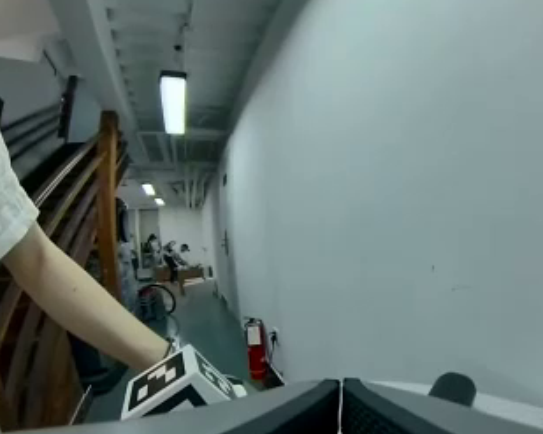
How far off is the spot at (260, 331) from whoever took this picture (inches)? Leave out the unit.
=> 68.4
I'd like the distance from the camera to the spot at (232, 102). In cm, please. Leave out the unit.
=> 262.6
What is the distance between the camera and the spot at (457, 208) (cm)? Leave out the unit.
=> 42.6
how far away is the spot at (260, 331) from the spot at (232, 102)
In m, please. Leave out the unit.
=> 2.104
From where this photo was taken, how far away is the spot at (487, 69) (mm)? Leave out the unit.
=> 354
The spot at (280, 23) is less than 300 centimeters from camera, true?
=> Yes.
